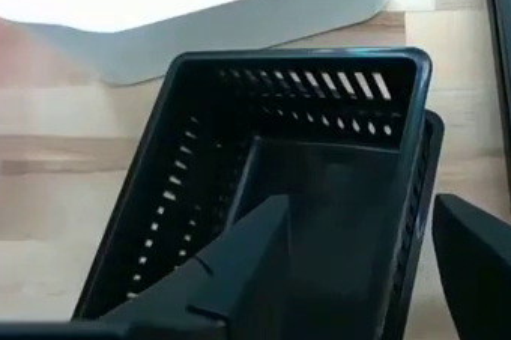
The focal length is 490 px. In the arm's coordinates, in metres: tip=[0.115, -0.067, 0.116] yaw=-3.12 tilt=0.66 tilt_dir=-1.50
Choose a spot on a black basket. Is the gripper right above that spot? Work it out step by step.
Black basket: pixel (305, 125)
Spot straight below the gripper: (361, 258)
Error right in the image: about -0.026 m
Error up in the image: about 0.061 m
Image right, in the arm's axes = (cos(yaw), sin(yaw)) = (cos(-3.12), sin(-3.12)) = (-1.000, -0.022)
Image up, in the arm's axes = (-sin(yaw), cos(yaw)) = (0.022, -1.000)
Move = error right * image right + error up * image up = -0.026 * (-1.000, -0.022) + 0.061 * (0.022, -1.000) = (0.027, -0.060) m
Target = tip + move = (0.115, -0.067) + (0.027, -0.060) = (0.142, -0.127) m
Length of the move = sqrt(0.027^2 + (-0.060)^2) = 0.066 m
Lined up (within 0.02 m)? 0.066 >= 0.02, so no
